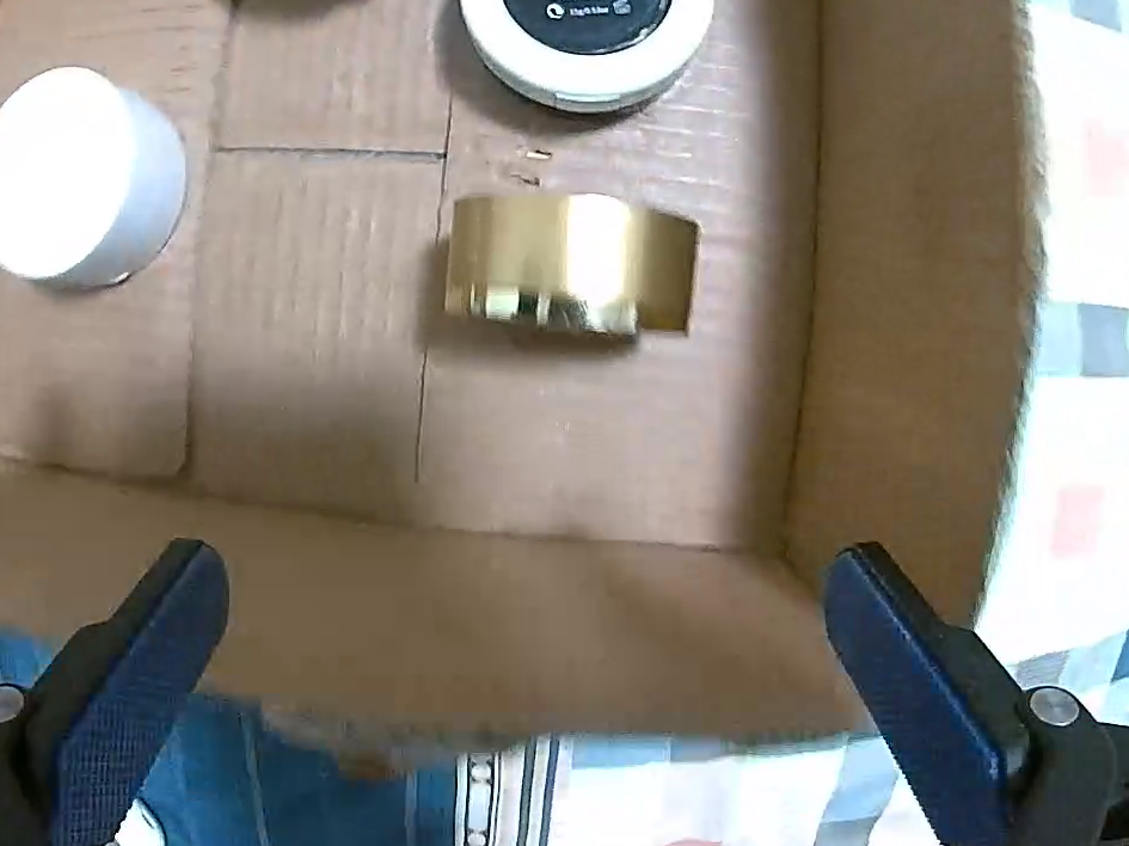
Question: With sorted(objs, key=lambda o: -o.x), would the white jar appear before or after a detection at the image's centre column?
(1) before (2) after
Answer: 2

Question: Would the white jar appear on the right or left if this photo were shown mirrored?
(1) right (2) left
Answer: 1

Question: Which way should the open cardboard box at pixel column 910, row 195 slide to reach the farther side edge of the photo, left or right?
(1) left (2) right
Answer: 1

